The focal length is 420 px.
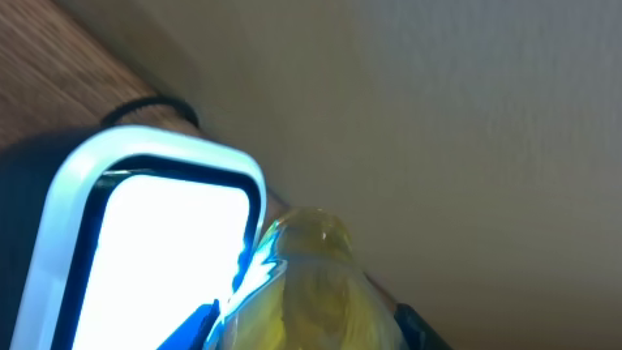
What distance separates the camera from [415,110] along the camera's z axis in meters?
0.218

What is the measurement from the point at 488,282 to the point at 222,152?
35.1 cm

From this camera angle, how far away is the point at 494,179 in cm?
25.9

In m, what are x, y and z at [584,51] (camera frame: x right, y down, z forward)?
(0.109, -0.049, 0.168)

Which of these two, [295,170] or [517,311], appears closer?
[295,170]

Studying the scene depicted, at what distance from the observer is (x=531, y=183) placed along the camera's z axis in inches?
10.01

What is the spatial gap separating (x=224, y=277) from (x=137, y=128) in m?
0.068

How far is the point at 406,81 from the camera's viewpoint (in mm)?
201

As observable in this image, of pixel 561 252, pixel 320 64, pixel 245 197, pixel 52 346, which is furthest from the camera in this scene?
pixel 561 252

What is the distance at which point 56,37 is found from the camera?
19.6cm

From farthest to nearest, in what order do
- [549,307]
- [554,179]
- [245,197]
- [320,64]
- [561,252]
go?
[549,307]
[561,252]
[554,179]
[320,64]
[245,197]

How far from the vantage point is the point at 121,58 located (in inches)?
8.89

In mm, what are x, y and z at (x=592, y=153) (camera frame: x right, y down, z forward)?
(147, -11, 220)

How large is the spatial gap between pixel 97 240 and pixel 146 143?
0.098 feet

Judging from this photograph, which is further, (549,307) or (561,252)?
(549,307)

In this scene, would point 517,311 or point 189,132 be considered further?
point 517,311

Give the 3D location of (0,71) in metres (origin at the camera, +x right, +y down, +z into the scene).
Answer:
(-0.130, -0.044, 0.174)

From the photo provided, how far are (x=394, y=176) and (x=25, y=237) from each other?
0.213m

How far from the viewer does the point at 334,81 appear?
211mm

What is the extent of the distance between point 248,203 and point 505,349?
23.89 inches

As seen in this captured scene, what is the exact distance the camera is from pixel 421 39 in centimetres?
17.9

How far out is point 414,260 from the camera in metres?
0.396

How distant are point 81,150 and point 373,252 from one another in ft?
1.063
